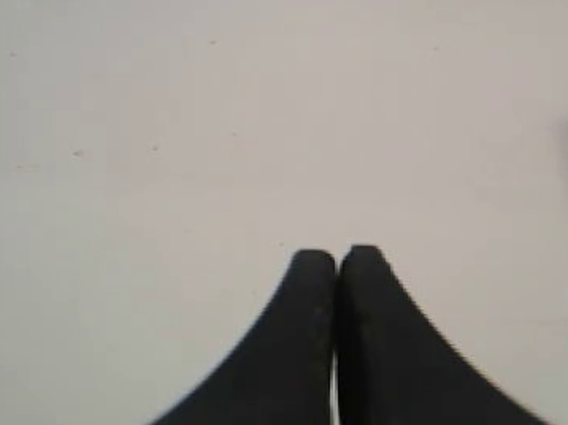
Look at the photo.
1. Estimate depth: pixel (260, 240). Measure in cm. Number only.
39.9
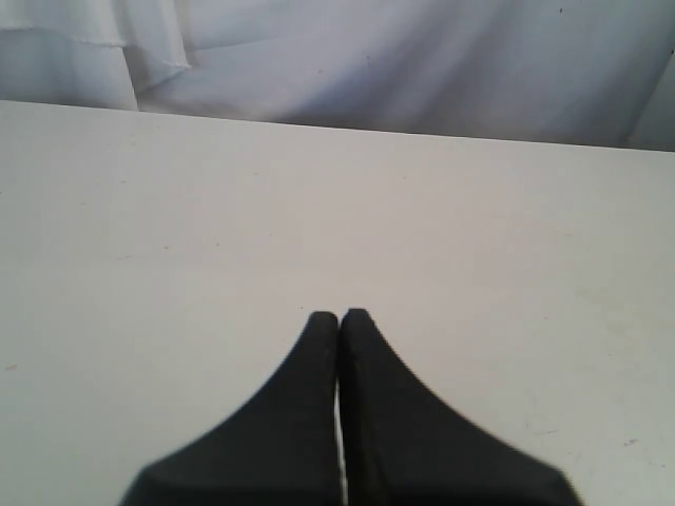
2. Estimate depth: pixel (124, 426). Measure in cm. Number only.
30.3
